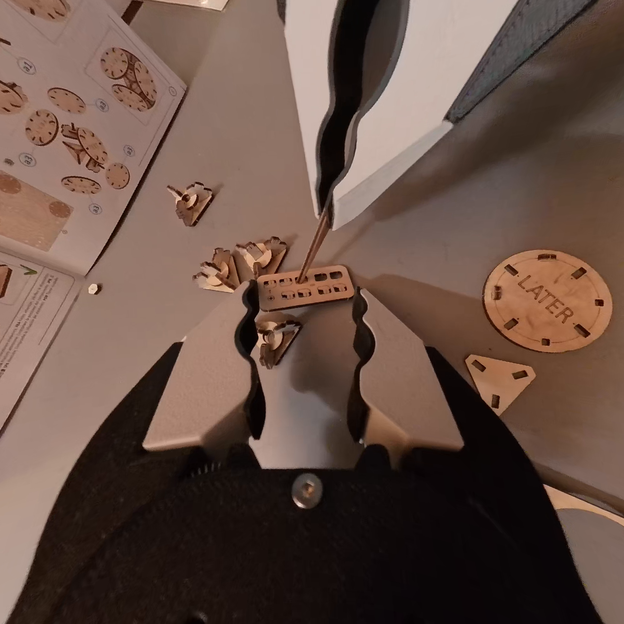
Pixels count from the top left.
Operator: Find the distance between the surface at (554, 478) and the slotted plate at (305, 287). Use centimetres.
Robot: Roughly 14.6 cm.
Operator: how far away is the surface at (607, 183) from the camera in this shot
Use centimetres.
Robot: Roughly 13.7 cm.
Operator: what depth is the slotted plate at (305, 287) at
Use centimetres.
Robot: Roughly 15.0 cm.
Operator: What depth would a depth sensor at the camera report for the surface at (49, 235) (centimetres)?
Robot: Roughly 18.5 cm.
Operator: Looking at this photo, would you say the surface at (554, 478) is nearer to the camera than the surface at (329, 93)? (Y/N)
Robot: N.
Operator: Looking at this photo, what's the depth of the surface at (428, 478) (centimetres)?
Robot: Roughly 5.6 cm.
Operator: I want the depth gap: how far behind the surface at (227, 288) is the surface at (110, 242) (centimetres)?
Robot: Roughly 3.8 cm.
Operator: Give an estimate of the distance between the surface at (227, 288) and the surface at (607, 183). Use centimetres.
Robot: Roughly 22.0 cm.
